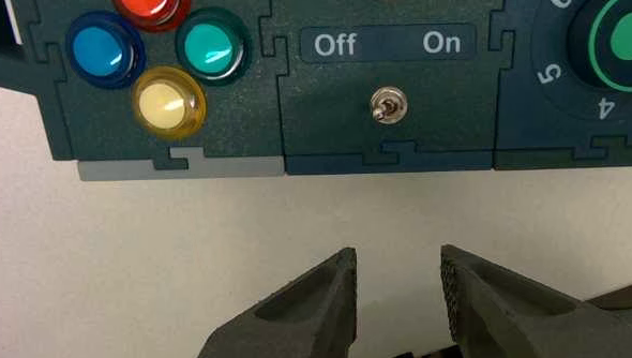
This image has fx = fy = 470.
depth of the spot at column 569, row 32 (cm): 18.7
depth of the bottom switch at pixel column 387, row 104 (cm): 20.6
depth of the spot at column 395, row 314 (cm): 34.8
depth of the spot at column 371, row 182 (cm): 31.4
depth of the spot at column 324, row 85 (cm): 20.9
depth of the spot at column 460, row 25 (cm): 19.4
